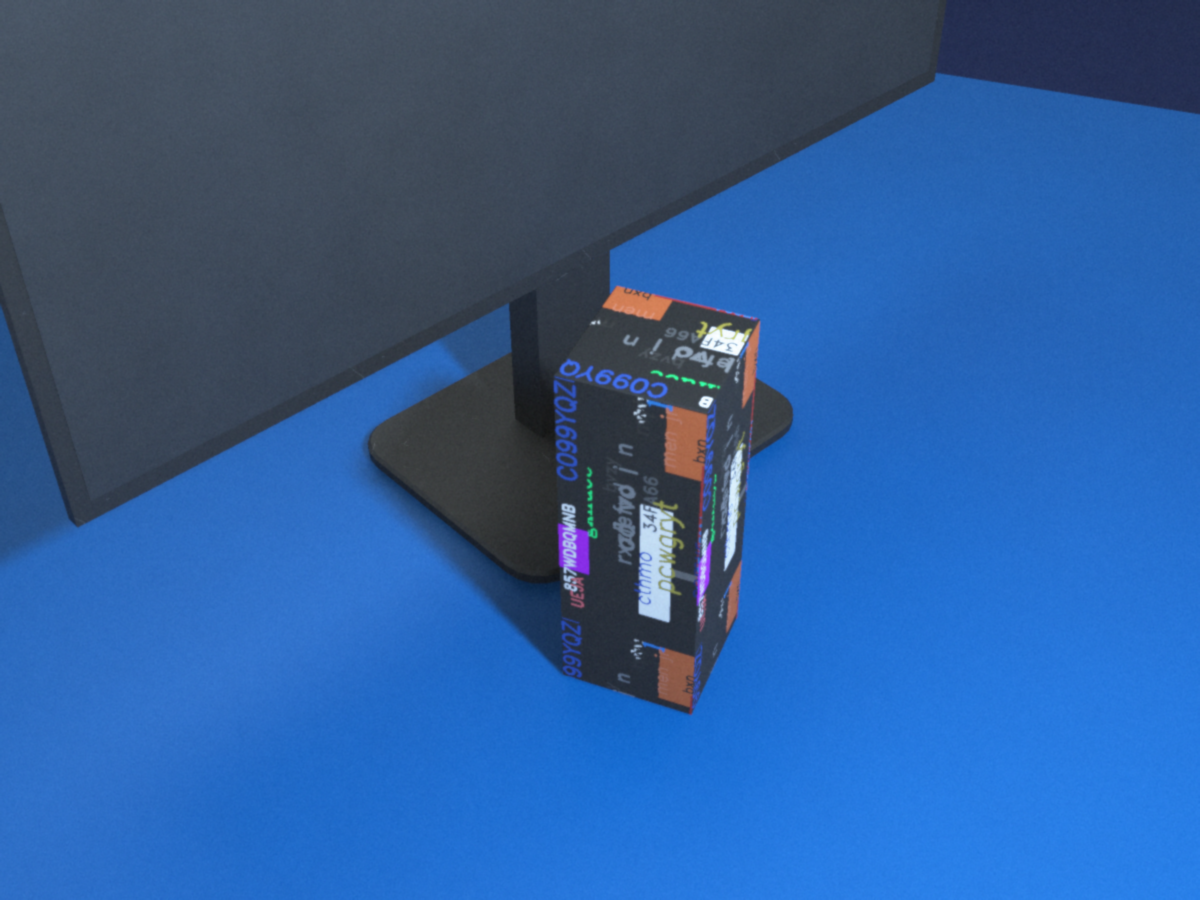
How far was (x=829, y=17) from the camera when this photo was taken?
89.3 cm

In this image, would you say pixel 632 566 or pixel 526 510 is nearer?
pixel 632 566

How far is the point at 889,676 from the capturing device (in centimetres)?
79.0

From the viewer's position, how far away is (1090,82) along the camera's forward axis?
126.82 inches

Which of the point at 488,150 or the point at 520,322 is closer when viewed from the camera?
the point at 488,150

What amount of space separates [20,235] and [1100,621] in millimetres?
564

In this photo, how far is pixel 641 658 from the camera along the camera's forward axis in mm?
758

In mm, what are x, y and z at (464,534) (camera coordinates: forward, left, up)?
(863, 76, -47)

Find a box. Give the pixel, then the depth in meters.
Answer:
(653, 492), 0.684 meters

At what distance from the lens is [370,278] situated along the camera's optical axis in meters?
0.74

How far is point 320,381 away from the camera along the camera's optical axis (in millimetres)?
753

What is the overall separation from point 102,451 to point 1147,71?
3.03m

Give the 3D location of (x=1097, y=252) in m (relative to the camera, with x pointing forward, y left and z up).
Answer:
(1.081, -0.348, 0.138)

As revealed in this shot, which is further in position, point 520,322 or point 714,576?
point 520,322

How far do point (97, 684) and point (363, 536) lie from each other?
0.16m

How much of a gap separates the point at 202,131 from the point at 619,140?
0.26 meters

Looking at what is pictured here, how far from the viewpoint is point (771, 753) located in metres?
0.75

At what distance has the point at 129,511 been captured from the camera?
886mm
